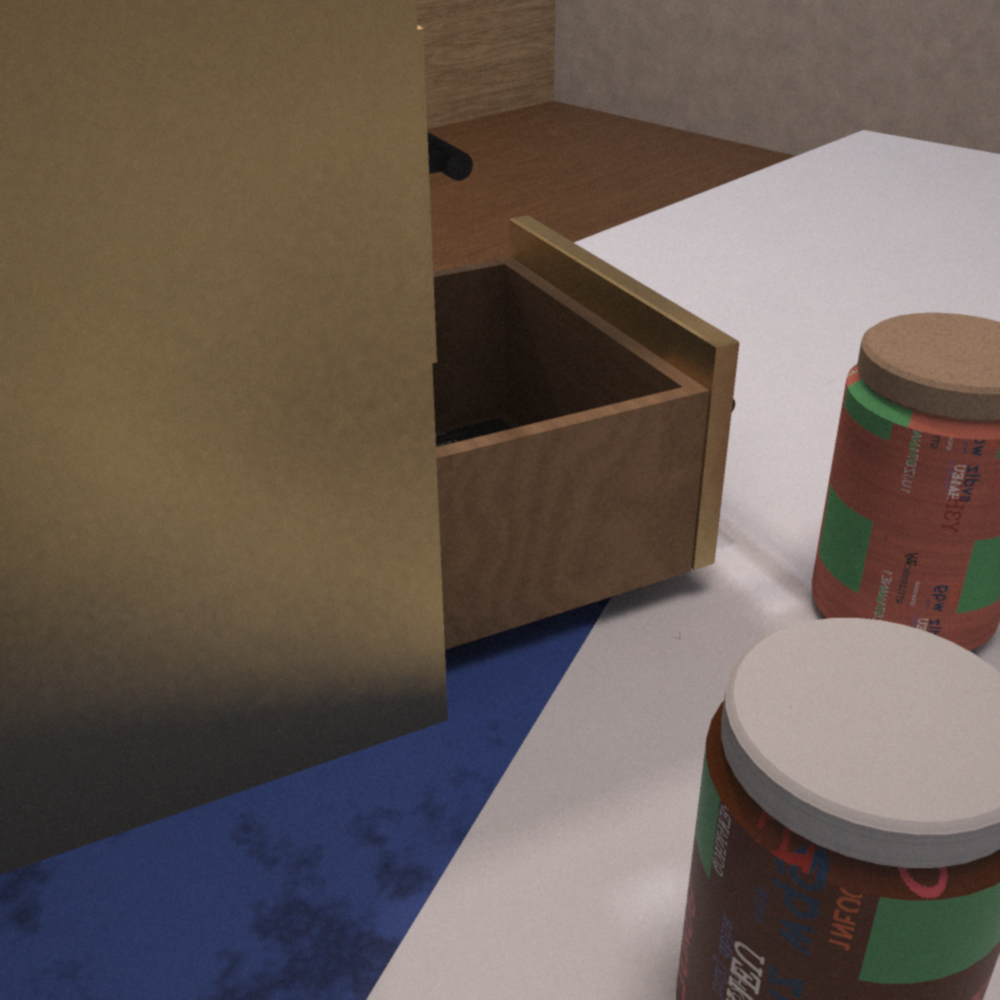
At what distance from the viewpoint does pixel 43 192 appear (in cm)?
30.2

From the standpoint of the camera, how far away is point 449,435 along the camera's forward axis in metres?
0.584

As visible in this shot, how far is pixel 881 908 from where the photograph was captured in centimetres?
25.9

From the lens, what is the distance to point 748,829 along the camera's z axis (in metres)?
0.274

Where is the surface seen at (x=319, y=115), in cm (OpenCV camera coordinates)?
(-5.3, -11.2, 32.6)

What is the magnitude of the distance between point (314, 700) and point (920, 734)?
236 mm

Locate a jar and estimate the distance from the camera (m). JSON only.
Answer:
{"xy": [917, 481], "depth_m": 0.453}

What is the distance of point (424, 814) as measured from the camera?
426 millimetres

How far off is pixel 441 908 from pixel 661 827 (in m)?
0.089

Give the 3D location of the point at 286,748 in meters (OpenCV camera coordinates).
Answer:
(-0.083, 0.097, 0.437)

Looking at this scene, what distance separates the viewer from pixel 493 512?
0.460 m

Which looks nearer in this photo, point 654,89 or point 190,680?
point 190,680

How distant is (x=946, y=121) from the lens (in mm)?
3376

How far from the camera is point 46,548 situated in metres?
0.352

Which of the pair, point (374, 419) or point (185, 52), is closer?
point (185, 52)

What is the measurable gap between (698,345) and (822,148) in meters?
0.865

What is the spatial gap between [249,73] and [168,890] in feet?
0.904

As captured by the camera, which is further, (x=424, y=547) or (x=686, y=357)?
(x=686, y=357)
